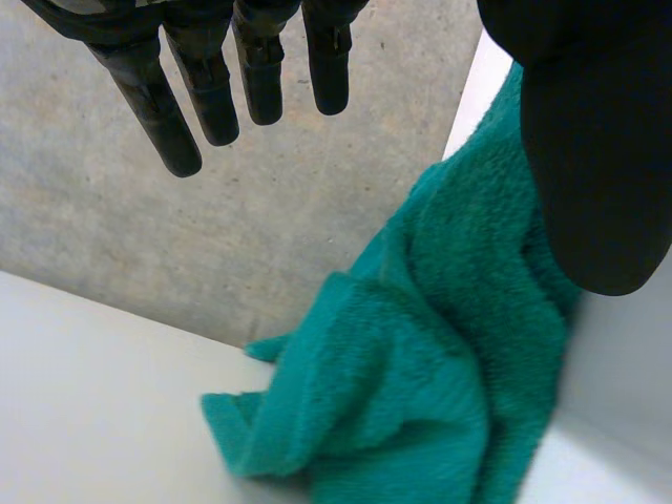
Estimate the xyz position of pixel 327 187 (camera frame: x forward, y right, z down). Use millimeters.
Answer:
(440, -11, -73)

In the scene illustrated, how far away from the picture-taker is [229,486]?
168 millimetres

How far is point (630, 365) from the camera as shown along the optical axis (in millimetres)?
111

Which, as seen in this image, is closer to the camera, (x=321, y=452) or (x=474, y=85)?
(x=321, y=452)

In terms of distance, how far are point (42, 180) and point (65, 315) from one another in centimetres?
17.2

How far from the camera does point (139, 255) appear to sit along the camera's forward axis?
425mm

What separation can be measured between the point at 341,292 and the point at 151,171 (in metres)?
0.341

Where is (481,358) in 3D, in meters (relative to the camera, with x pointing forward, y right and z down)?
(0.136, 0.048, 0.034)

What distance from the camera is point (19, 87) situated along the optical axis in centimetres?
42.1

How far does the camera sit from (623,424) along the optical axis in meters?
0.108

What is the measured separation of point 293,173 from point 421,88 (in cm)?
16.9

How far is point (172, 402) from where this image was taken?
23.4 centimetres

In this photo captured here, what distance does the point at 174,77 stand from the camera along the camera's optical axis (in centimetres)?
43.0

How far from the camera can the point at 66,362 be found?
0.805ft

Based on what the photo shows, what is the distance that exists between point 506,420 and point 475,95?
13.57 inches

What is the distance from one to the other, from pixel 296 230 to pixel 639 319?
350 mm

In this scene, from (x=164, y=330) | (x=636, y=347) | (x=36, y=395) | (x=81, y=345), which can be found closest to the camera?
(x=636, y=347)

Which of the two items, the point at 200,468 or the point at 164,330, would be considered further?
the point at 164,330

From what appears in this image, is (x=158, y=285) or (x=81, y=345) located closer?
(x=81, y=345)

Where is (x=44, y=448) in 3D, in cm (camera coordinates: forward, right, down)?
(15.7, -11.3, 7.5)

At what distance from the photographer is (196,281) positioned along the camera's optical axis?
1.407 feet

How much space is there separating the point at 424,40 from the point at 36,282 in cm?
47.3

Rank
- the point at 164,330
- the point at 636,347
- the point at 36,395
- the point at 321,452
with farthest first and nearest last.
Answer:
the point at 164,330
the point at 36,395
the point at 321,452
the point at 636,347
